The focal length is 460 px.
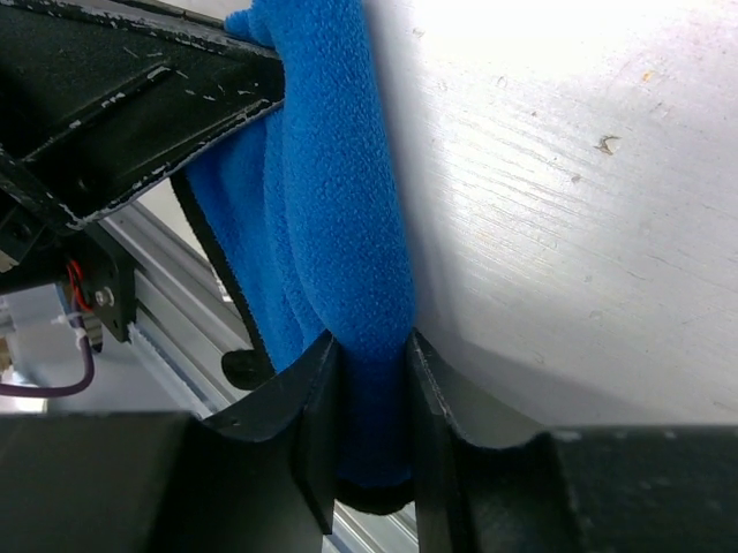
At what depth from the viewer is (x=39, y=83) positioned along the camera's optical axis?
120 millimetres

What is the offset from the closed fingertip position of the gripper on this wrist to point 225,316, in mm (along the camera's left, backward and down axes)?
(76, -80, -1)

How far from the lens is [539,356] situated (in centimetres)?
12.4

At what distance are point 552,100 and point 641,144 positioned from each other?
22 millimetres

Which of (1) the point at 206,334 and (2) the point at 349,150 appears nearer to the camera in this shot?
(2) the point at 349,150

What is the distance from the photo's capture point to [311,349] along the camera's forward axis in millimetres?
119

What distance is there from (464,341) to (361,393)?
0.035m

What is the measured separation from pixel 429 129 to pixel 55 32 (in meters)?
0.100

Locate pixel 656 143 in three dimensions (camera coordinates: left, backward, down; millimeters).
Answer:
(-58, -93, -29)

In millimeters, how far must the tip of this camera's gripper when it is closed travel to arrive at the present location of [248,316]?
56

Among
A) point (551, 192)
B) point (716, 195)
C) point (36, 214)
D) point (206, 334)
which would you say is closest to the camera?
point (716, 195)

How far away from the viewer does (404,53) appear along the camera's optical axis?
12.4 centimetres

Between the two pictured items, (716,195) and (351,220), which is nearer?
(716,195)

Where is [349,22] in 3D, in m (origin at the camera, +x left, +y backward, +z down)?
(0.007, -0.118, -0.069)

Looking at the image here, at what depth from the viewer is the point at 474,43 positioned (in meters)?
0.111

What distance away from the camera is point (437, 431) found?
0.240 feet

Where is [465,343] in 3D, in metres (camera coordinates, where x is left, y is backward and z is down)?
(-0.027, -0.139, 0.018)

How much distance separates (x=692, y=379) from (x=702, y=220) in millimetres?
36

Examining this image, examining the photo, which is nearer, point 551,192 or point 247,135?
point 551,192

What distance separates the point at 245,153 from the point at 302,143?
0.035 meters

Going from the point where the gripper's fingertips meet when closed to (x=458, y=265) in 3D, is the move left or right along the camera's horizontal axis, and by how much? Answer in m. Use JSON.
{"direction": "right", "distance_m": 0.025}

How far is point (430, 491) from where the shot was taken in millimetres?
84

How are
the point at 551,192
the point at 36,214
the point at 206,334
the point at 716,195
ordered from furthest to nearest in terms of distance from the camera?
1. the point at 206,334
2. the point at 36,214
3. the point at 551,192
4. the point at 716,195

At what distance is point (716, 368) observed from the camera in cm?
9.7

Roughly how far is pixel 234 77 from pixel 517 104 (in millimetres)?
79

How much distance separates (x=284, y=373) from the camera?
102mm

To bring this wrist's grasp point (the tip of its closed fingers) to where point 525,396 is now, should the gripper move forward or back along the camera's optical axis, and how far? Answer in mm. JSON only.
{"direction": "back", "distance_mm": 19}
